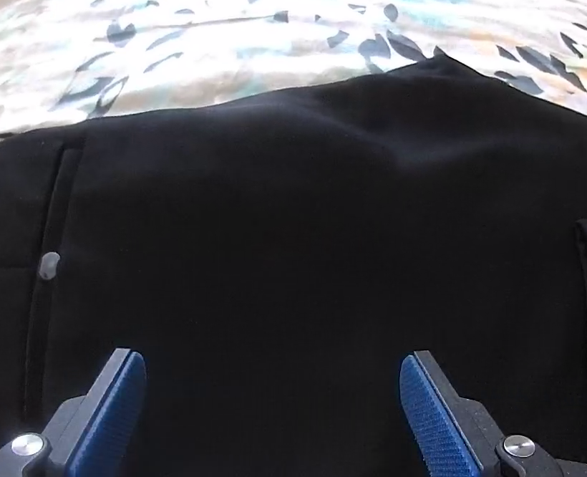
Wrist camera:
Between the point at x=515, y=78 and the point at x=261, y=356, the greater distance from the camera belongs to the point at x=515, y=78.
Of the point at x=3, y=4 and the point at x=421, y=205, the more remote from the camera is the point at x=3, y=4.
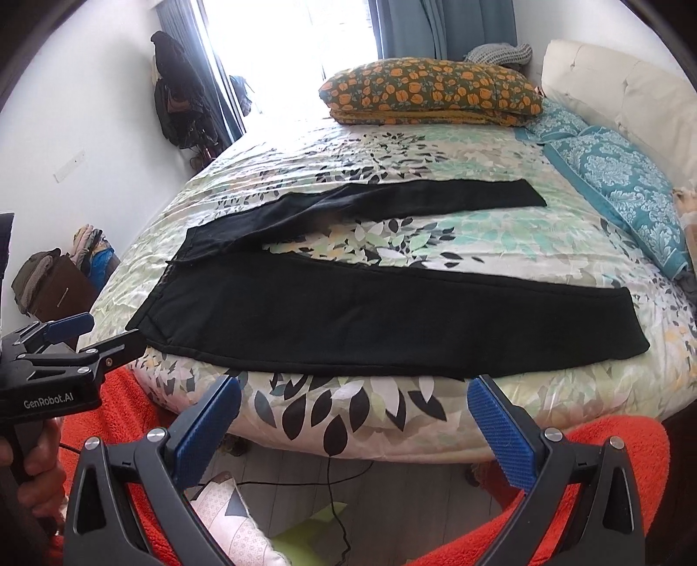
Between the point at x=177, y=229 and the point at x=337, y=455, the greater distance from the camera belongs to the point at x=177, y=229.
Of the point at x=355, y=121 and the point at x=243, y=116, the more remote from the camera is the point at x=243, y=116.
